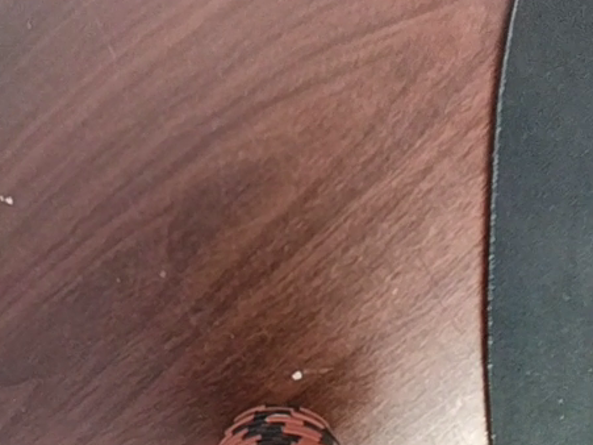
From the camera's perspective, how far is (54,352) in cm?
12.3

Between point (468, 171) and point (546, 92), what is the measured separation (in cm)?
4.2

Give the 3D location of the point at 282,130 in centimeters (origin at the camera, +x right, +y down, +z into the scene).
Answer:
(-0.4, -2.7, 12.9)

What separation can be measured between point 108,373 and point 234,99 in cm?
9.3

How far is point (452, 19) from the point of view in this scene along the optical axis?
0.435 feet

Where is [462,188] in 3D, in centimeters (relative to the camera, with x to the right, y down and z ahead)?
(5.0, -1.1, 12.8)

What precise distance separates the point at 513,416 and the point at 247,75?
13.6 cm

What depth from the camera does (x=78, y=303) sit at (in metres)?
0.124

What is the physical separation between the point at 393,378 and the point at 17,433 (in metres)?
0.130

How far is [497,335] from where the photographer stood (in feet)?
0.404

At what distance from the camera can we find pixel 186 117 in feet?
0.423

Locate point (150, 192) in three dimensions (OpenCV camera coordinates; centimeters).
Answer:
(-4.3, -0.9, 12.7)

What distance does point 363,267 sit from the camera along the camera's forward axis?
0.126 meters

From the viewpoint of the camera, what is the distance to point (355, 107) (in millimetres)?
130

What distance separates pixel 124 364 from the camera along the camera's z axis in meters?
0.123

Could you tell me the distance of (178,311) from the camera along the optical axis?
0.125 metres

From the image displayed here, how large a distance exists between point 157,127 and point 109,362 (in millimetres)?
74

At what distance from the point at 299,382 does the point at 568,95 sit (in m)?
0.130
